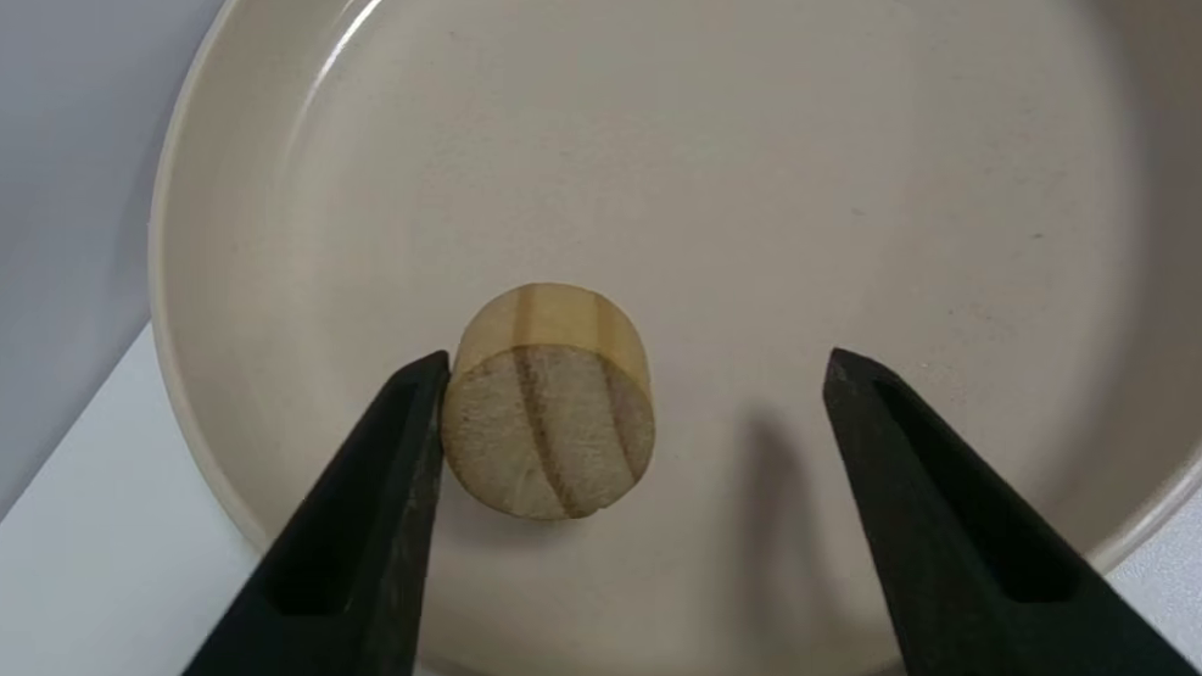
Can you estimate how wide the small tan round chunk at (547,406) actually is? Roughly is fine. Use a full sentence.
The real-world width of the small tan round chunk at (547,406) is close to 0.03 metres.
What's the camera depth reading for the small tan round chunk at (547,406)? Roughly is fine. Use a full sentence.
From the viewpoint of this photo, the small tan round chunk at (547,406) is 0.12 metres away.
